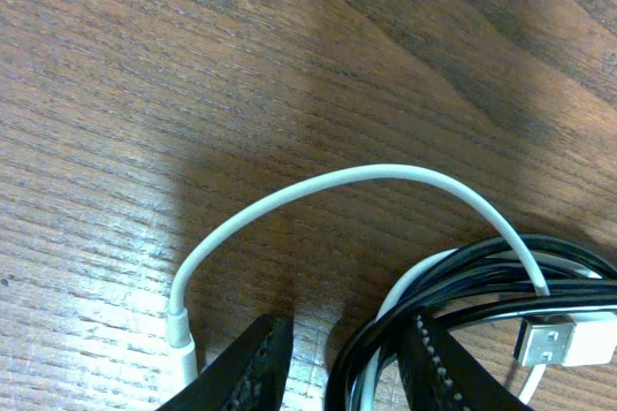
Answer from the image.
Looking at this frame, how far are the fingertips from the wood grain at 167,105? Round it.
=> 7 cm.
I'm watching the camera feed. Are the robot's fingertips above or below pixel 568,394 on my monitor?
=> Above.
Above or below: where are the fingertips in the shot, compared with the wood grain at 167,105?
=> Below.
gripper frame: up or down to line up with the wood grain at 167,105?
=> Up.
